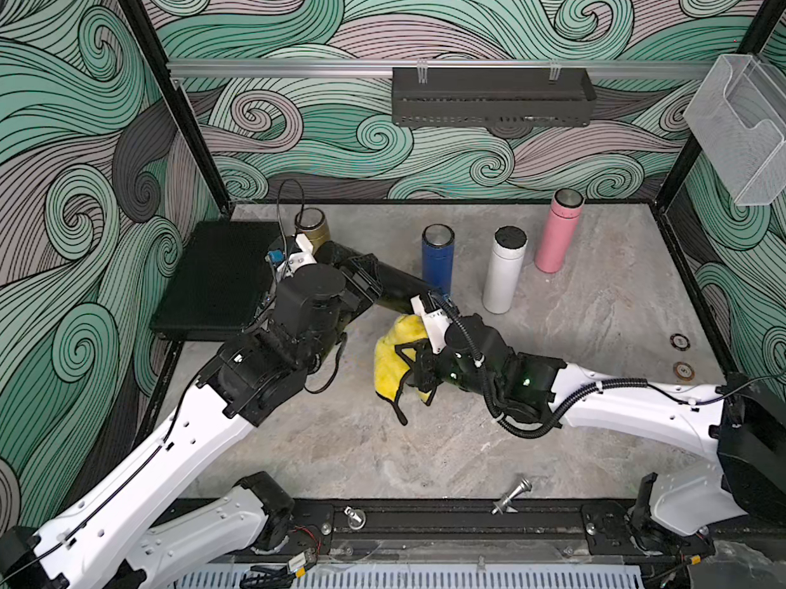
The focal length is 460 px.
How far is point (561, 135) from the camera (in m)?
1.136
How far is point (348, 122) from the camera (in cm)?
109.9
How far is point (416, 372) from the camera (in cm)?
67.1
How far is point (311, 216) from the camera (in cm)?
90.6
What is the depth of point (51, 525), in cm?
39.6
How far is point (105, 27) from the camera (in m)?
0.819
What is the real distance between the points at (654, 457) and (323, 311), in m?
0.695
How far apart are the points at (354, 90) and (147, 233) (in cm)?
52.8
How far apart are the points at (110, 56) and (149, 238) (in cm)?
34.9
